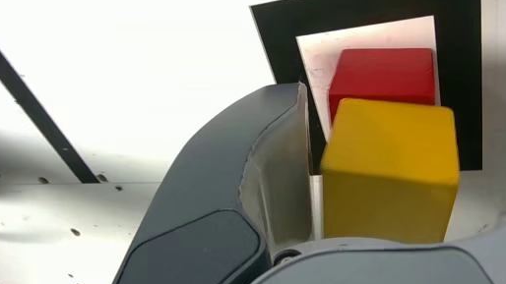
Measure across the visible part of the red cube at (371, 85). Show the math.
Actual size ≈ 4.0 cm
Endpoints: (329, 88), (435, 81)
Size in the image = sqrt((435 - 329)^2 + (88 - 81)^2) = 106 px
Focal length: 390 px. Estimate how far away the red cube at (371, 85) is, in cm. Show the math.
Depth = focal length * actual size / size in the image = 390 * 4.0 / 106 = 14.7 cm
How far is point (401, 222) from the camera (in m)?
0.121
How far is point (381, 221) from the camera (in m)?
0.122
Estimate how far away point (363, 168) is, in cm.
11.6
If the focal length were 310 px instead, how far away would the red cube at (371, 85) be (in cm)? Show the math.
Depth = focal length * actual size / size in the image = 310 * 4.0 / 106 = 11.7 cm
